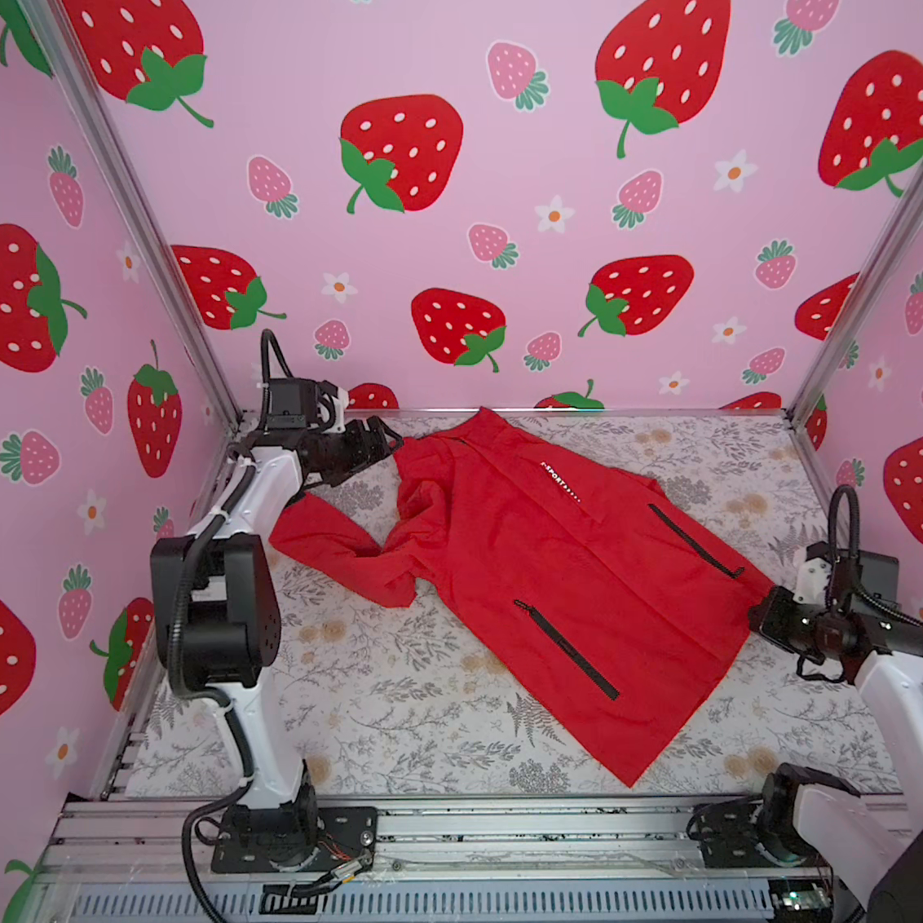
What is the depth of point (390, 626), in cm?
93.8
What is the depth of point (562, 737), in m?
0.83
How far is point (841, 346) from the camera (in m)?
1.12
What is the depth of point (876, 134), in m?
0.88
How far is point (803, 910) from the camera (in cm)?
70.8
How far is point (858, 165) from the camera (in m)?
0.90
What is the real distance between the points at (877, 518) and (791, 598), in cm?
34.2
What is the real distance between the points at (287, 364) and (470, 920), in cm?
75.8
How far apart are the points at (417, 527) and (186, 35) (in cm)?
73.2
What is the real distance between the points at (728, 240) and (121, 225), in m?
0.97
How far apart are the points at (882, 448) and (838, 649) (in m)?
0.53
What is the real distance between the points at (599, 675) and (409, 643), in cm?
29.1
